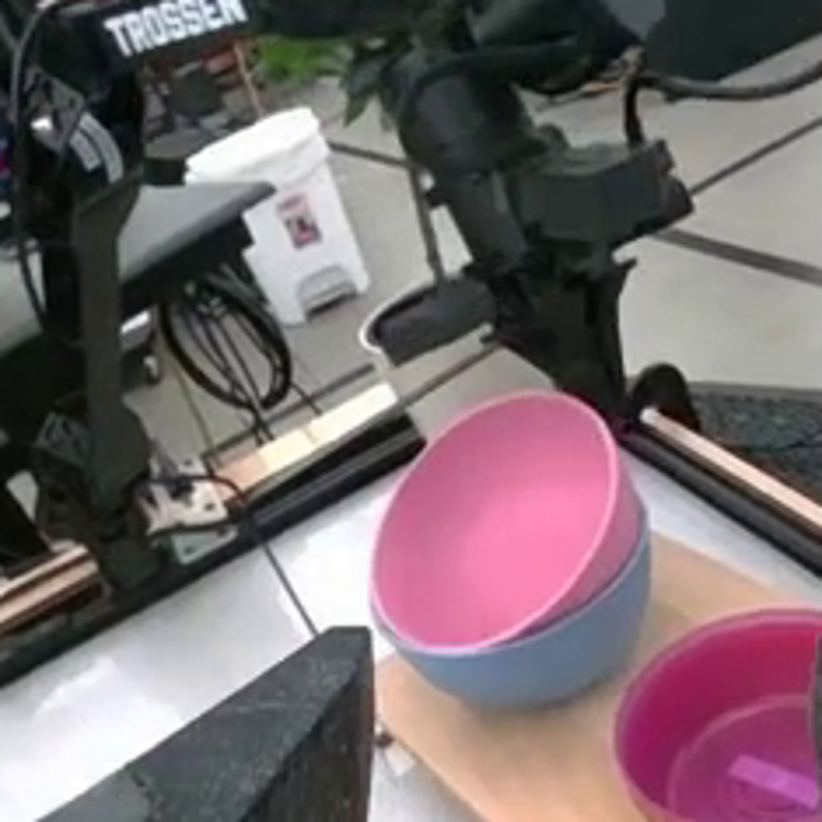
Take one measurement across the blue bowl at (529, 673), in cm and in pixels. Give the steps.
Real span: about 11.7 cm
Opposite edges: (425, 675), (649, 594)
Apparent span = sqrt((649 - 425)^2 + (675 - 594)^2) = 238 px
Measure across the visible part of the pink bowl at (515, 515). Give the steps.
Real span: about 14.4 cm
Opposite edges: (373, 586), (621, 463)
Apparent span = sqrt((621 - 373)^2 + (586 - 463)^2) = 277 px
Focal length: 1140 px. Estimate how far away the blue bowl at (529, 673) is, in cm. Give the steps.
Distance = focal length * real span / apparent span = 1140 * 11.7 / 238 = 56.0 cm
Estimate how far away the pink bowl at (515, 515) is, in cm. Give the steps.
Distance = focal length * real span / apparent span = 1140 * 14.4 / 277 = 59.3 cm
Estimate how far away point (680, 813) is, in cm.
46.6
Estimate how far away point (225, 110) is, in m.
4.810
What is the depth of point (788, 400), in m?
1.375
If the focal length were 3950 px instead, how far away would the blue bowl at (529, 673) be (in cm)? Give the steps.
Distance = focal length * real span / apparent span = 3950 * 11.7 / 238 = 194.2 cm
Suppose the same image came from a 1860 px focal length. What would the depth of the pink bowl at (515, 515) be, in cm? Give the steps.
Distance = focal length * real span / apparent span = 1860 * 14.4 / 277 = 96.7 cm
